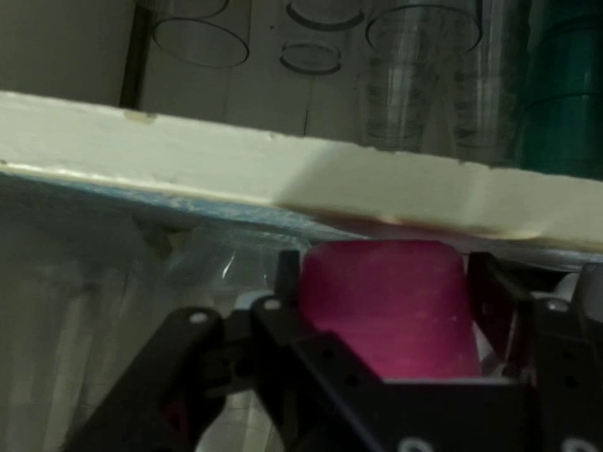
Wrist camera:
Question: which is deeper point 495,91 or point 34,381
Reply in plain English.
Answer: Point 495,91 is the farther one.

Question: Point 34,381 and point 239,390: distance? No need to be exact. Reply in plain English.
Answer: approx 14 cm

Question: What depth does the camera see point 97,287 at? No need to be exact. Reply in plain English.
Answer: 22 cm or so.

